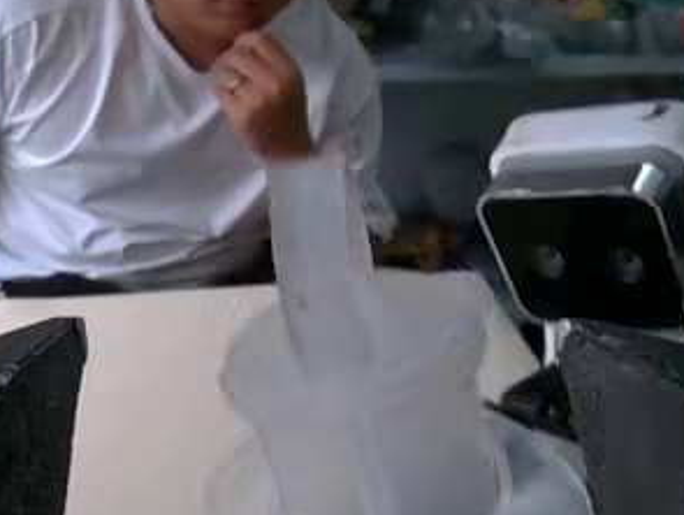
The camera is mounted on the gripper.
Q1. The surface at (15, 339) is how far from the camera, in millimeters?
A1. Approximately 91mm

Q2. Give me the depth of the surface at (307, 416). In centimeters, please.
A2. Approximately 12.4cm

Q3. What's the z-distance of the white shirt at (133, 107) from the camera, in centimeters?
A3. Approximately 93.4cm

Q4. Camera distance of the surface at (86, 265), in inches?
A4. Approximately 39.9in

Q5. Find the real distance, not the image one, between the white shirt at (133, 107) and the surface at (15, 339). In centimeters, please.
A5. Approximately 87.8cm

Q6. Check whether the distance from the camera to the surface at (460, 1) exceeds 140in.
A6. No

